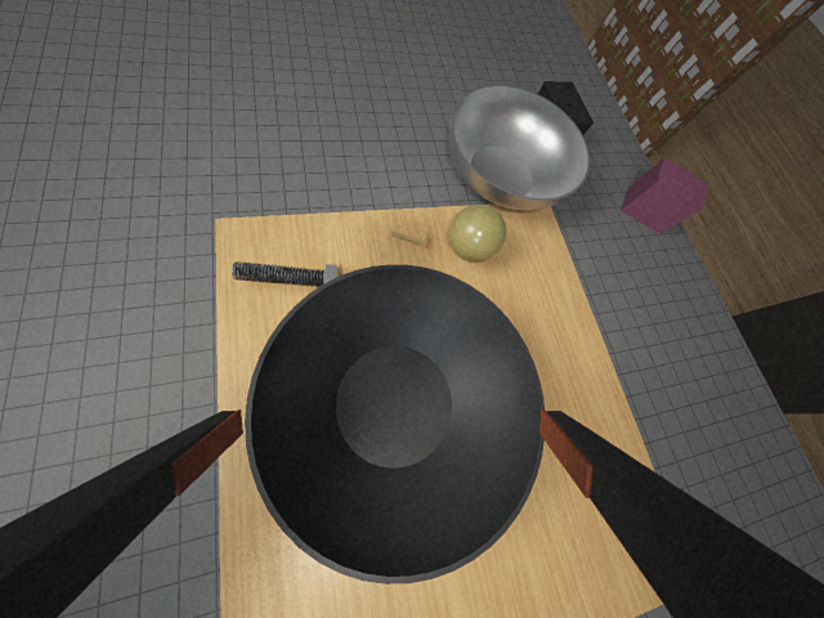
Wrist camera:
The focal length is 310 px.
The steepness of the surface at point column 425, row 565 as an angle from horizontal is 68°.
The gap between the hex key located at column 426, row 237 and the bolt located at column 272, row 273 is 7.9 cm.
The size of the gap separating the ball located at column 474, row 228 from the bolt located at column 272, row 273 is 12.9 cm.
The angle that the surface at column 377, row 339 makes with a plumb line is 48°.
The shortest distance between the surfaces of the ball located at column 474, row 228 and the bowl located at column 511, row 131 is 1.7 cm.
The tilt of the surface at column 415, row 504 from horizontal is 47°.
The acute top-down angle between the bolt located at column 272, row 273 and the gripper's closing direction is 1°.
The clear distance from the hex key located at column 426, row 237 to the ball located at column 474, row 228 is 2.5 cm.
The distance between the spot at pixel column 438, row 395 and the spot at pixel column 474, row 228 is 18.2 cm.
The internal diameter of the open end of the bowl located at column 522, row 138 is 18.1 cm.
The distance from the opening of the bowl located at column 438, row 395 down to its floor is 7.1 cm.
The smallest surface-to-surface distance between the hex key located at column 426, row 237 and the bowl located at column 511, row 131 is 7.7 cm.
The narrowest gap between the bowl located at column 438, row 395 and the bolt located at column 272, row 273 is 3.2 cm.
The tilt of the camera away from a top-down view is 22°.
